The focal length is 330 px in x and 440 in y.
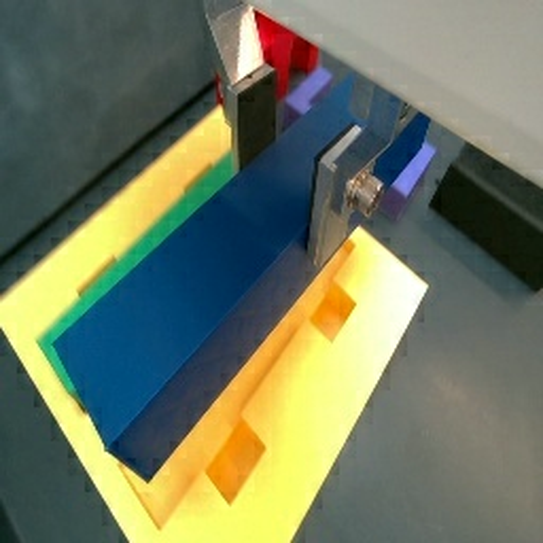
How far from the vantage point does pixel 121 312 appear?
0.110 m

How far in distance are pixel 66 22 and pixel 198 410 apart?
1.109 ft

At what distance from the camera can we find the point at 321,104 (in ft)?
0.545

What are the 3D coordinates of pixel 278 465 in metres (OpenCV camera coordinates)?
(0.008, 0.087, 0.201)

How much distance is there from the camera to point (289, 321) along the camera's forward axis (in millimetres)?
250

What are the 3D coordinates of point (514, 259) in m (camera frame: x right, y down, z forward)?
(0.242, -0.010, 0.320)

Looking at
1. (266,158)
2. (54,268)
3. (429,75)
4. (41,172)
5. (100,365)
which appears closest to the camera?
(429,75)

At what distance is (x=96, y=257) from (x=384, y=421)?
24.8 cm

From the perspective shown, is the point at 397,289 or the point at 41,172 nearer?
the point at 397,289

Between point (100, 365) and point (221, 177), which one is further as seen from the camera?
point (221, 177)

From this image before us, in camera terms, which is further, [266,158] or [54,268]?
[54,268]

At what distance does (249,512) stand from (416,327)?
19.5cm

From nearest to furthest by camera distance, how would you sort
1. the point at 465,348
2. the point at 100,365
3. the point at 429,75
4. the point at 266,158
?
1. the point at 429,75
2. the point at 100,365
3. the point at 266,158
4. the point at 465,348

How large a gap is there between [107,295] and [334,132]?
0.112 m

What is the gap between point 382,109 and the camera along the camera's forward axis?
0.103 m

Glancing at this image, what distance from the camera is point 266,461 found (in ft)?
0.662

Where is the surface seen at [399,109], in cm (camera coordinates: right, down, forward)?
(3.9, -3.6, 9.6)

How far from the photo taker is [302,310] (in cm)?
25.4

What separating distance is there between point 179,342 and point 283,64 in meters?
0.350

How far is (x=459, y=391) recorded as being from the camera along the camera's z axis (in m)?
0.278

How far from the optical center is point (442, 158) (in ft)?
1.274

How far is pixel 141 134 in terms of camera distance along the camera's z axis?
0.371m

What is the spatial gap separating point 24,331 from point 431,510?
30.8 centimetres
